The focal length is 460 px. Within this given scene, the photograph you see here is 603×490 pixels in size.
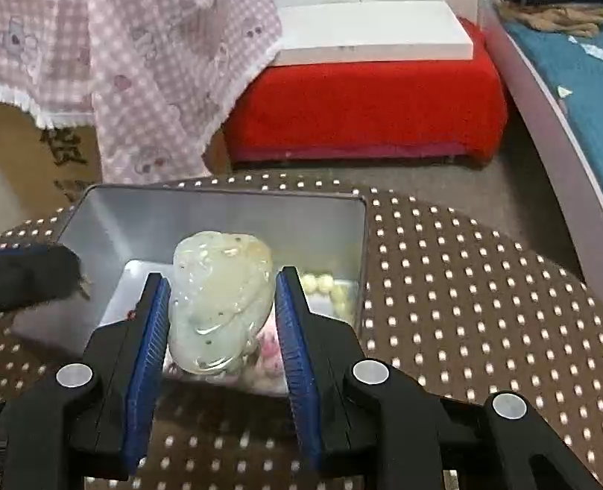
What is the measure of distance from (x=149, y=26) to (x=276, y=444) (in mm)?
695

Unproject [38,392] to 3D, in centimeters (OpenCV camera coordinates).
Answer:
(-4.5, 2.8, 7.0)

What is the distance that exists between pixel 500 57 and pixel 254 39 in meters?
0.69

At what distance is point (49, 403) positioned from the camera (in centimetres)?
6.8

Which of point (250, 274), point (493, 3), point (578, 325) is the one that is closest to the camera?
point (250, 274)

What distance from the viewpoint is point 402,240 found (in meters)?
0.27

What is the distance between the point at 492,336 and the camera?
0.23 meters

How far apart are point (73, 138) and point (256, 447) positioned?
0.79 metres

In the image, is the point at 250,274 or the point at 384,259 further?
the point at 384,259

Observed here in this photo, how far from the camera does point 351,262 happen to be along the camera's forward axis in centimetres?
23.5

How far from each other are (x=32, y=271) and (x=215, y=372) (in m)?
0.07

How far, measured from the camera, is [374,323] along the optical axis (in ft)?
0.78

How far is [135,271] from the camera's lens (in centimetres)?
26.3

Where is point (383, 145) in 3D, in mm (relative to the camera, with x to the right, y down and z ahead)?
(232, -267, 1247)

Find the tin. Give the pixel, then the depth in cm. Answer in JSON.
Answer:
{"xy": [107, 216], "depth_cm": 23.4}

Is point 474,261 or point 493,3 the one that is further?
point 493,3

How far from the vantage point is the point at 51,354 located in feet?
0.56

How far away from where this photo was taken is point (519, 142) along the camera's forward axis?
1356 millimetres
